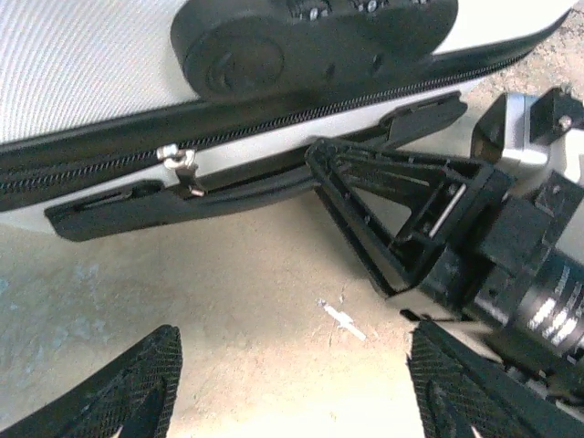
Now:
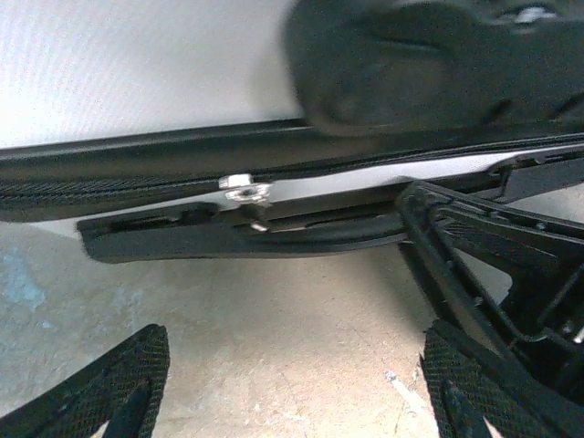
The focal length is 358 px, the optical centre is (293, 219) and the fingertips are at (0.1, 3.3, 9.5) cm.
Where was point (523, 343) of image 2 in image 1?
[397, 244]
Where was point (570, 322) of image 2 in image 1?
[428, 224]
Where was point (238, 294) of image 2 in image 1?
[184, 254]
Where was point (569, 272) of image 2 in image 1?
[433, 191]
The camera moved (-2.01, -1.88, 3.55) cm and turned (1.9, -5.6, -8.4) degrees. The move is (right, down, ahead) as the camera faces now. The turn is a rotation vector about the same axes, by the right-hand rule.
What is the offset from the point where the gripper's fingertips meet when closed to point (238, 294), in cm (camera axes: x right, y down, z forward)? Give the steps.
Match in image 1: (184, 254)
Lens distortion: small
Corrected for the turn = (184, 254) rotated by (-1.9, 5.6, 8.4) degrees = (216, 252)
Shift in y = 252 - 294 = -42 px
Pixels from centre = 252 - 219 = 33 px
Depth = (focal length · move down - pixels from centre · move ahead) / shift = (358 · (-1.88) - 33 · 3.55) / (-42) = (-673.04 - 117.15) / (-42) = -790.19 / (-42) = 18.8 cm
Right of the camera = (x - centre x) · depth / focal length = (238 - 293) · 18.8 / 358 = -2.9 cm
Down from the camera = (y - centre y) · depth / focal length = (294 - 219) · 18.8 / 358 = 3.9 cm
Offset = (right, down, depth) - fingertips = (-2.9, 3.9, 18.8) - (0.1, 3.3, 9.5) = (-3.0, 0.6, 9.3) cm
Between the fingers? no
